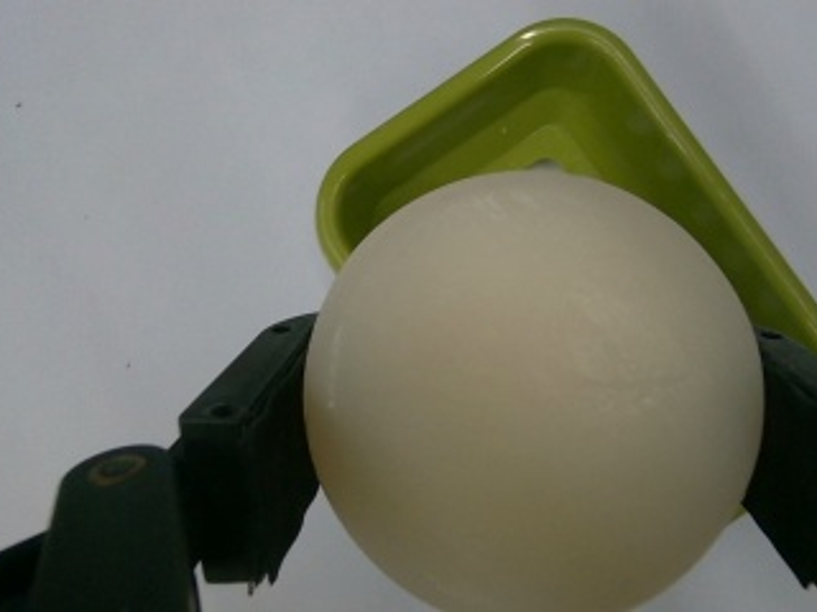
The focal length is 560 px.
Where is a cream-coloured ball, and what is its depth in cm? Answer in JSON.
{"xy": [534, 376], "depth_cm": 7.0}
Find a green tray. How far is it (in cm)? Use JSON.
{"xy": [557, 103], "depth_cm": 16.1}
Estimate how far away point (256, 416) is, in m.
0.07
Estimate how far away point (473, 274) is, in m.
0.07
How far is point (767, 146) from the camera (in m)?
0.17
